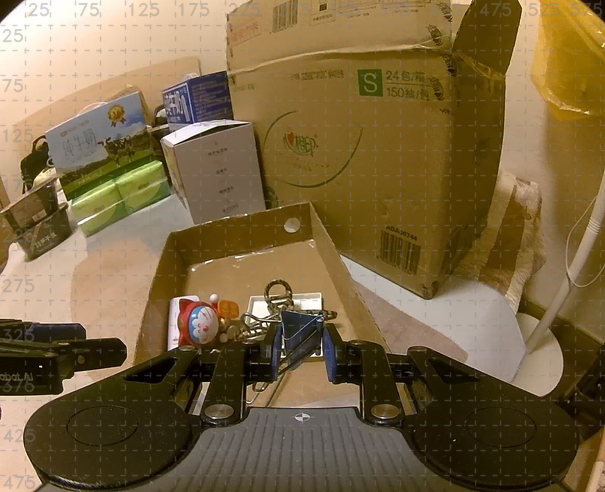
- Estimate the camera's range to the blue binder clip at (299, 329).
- The blue binder clip at (299, 329) sits about 129 mm away.
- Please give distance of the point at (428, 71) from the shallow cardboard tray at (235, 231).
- I get 322 mm.
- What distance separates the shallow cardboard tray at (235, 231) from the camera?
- About 402 mm.
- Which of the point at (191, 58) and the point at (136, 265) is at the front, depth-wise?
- Should be the point at (136, 265).
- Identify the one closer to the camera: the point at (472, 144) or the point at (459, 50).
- Should be the point at (459, 50).
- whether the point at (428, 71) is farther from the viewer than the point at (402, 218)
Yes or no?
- No.
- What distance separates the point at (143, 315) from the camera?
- Approximately 252 mm.
